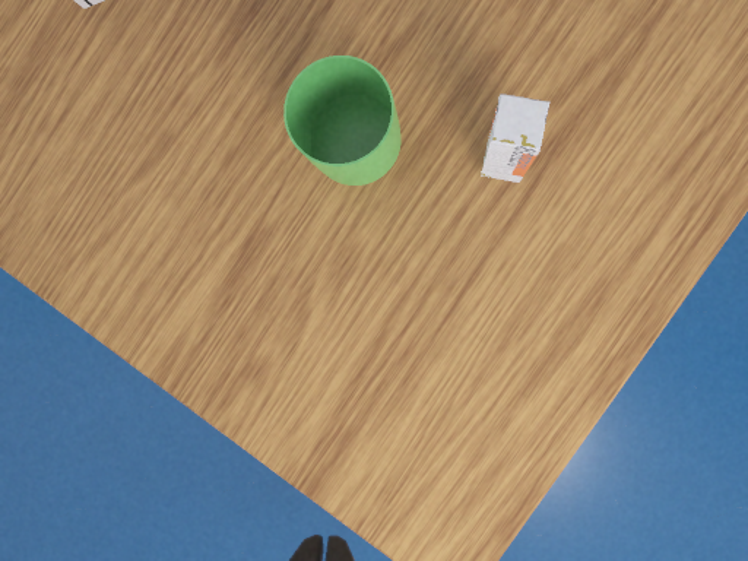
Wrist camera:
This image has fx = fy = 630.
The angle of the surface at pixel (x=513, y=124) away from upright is 90°.
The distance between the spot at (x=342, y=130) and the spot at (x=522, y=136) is 12.7 cm.
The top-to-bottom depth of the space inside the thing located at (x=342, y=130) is 5.6 cm.
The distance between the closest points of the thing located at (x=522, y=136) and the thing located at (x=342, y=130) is 5.0 cm.
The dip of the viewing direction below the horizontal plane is 83°.
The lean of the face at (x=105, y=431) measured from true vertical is 90°.
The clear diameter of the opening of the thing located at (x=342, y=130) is 5.5 cm.
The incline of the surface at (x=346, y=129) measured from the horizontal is 0°.
